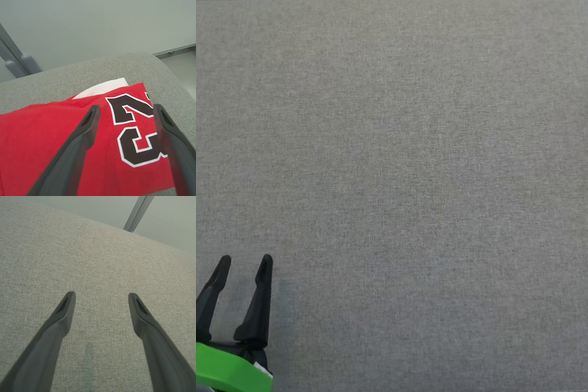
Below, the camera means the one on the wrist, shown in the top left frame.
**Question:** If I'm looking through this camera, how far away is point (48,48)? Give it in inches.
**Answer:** 21.8 inches

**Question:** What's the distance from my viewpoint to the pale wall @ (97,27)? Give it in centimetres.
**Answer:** 52.5 centimetres

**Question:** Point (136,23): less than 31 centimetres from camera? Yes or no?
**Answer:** no

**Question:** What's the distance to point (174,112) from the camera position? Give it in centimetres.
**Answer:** 21.8 centimetres

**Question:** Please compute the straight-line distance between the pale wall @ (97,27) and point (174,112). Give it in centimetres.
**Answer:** 44.9 centimetres

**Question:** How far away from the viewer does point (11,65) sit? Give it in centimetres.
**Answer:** 56.0 centimetres

